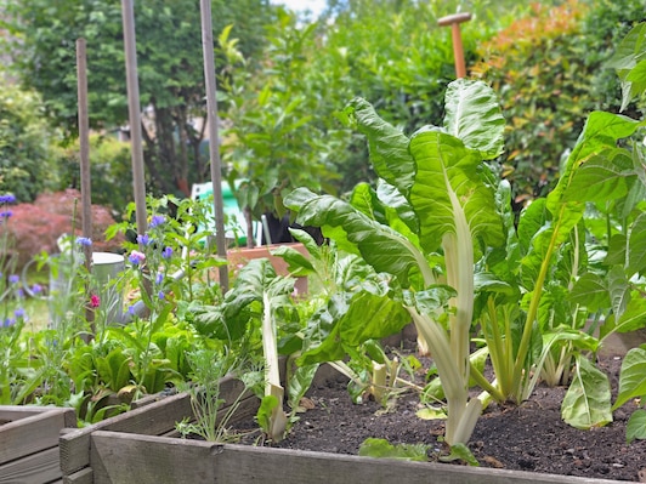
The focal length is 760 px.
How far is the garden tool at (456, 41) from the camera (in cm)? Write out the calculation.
Opposite edges: (444, 16), (465, 76)
Real size across the line of sight ~ 30.1 cm
Size in the image = sqrt((465 - 444)**2 + (76 - 16)**2) = 64 px
Distance from the camera = focal length * real size / size in the image = 760 * 30.1 / 64 = 357.4 cm
